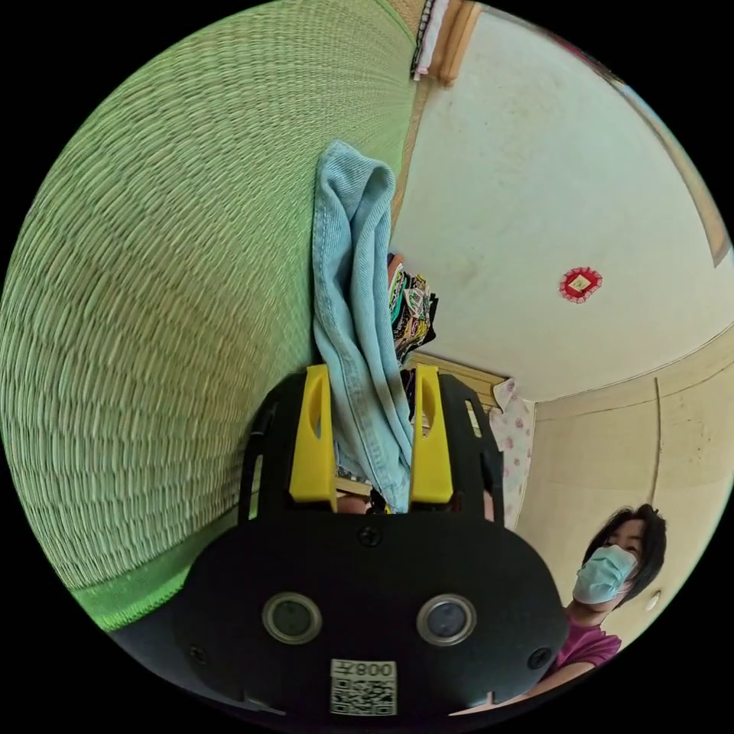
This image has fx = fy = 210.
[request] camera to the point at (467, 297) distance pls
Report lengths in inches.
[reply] ~58.8 in
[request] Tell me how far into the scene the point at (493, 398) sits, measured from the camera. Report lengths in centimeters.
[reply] ~249.6 cm
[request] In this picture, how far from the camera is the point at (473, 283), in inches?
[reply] ~52.5 in
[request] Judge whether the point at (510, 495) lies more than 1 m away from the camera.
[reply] yes
